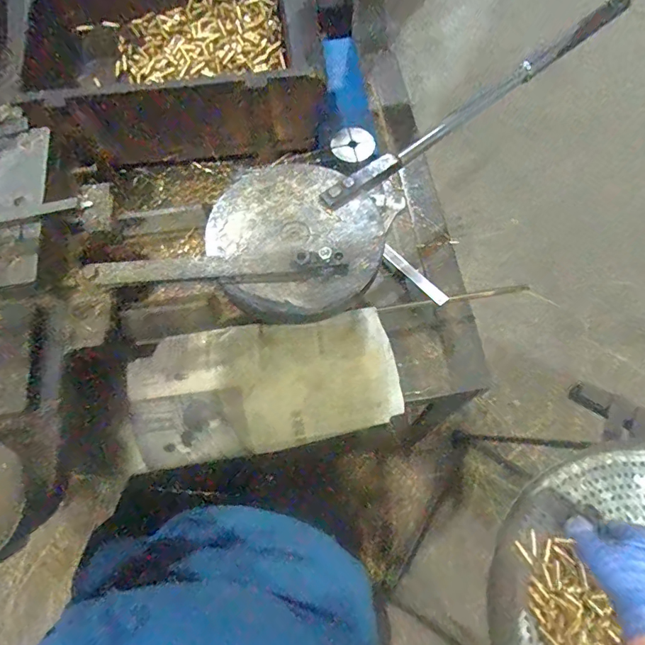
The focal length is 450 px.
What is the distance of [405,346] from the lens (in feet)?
1.92

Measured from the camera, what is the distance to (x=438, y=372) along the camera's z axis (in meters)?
0.57

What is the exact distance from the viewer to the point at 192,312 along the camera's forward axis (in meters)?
0.47

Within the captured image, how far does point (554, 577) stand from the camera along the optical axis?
1.630ft

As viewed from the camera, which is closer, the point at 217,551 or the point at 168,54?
the point at 217,551

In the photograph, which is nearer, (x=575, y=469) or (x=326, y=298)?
(x=326, y=298)

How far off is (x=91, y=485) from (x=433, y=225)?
0.56 metres

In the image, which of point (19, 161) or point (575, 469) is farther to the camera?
point (575, 469)

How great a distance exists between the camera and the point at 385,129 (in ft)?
2.44

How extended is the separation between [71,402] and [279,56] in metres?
0.59

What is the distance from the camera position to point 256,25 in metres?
0.72

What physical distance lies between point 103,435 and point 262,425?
0.598 ft

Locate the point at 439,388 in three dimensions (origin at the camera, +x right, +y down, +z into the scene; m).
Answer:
(0.147, 0.084, 0.563)

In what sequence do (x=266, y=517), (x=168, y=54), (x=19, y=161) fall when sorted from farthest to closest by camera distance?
(x=168, y=54) → (x=266, y=517) → (x=19, y=161)

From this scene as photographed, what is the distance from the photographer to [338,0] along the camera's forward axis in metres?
0.72

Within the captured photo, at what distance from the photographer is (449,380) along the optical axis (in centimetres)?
56.7

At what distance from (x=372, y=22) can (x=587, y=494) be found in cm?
78.8

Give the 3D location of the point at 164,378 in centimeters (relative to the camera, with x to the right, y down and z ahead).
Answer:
(-18.9, 6.7, 53.2)

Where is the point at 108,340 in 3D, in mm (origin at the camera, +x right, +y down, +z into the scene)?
(-217, 18, 451)

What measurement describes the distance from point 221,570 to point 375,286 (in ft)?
1.27

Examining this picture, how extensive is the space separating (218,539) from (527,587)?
1.142ft

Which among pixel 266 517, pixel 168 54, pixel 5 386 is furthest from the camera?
pixel 168 54

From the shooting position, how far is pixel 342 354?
1.740 feet
